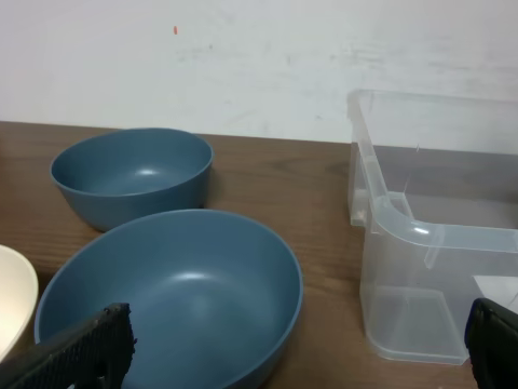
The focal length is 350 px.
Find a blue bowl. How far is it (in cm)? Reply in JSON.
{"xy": [131, 174], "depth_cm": 46.1}
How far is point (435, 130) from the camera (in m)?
0.415
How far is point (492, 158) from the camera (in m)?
0.432
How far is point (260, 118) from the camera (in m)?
0.596
